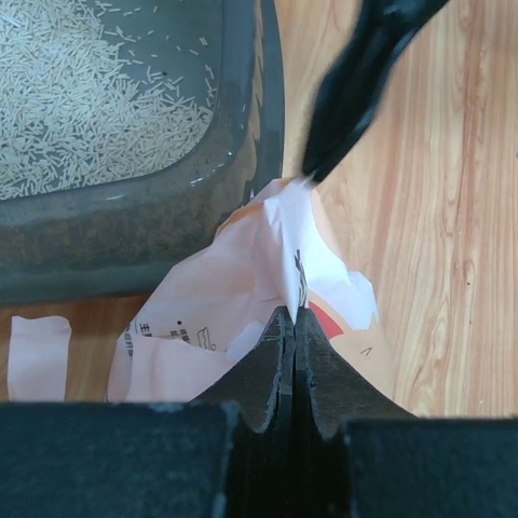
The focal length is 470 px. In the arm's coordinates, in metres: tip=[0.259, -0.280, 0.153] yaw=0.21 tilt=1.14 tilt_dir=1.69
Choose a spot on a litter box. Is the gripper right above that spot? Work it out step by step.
Litter box: at (49, 237)
Spot straight below the gripper: (247, 345)
Offset right in the image ≈ -0.089 m
Offset up in the image ≈ 0.032 m
Image right, in the arm's axes = (cos(yaw), sin(yaw)) = (cos(0.21), sin(0.21)) = (0.978, 0.208)
Image up, in the arm's axes = (-sin(yaw), cos(yaw)) = (-0.208, 0.978)
Move = offset right · image right + offset up · image up = -0.089 · (0.978, 0.208) + 0.032 · (-0.208, 0.978) = (-0.094, 0.013) m
Goal = tip + move = (0.259, -0.280) + (-0.094, 0.013) = (0.165, -0.267) m
Distance to move = √((-0.094)² + 0.013²) = 0.095 m
Lined up (within 0.02 m)? 0.095 ≥ 0.02, so no
